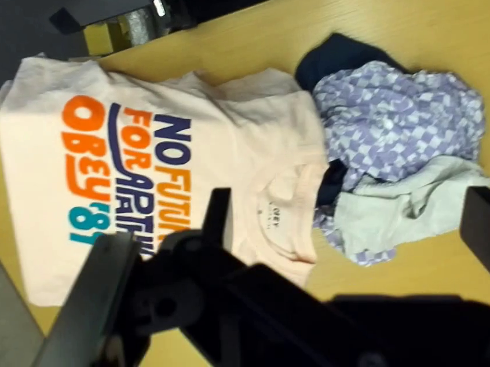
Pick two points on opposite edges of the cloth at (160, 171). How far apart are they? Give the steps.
True size ~ 39.5 cm
Endpoints: (6, 184), (325, 158)
Size in pixels = sqrt((325 - 6)**2 + (184 - 158)**2) = 320 px
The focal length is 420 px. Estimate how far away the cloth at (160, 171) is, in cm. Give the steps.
Depth = focal length * true size / size in pixels = 420 * 39.5 / 320 = 51.8 cm
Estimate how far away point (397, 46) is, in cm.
61.1
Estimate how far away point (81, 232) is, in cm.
54.9
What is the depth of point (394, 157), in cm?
55.0
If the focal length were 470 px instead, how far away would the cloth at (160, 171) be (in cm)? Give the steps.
Depth = focal length * true size / size in pixels = 470 * 39.5 / 320 = 58.0 cm
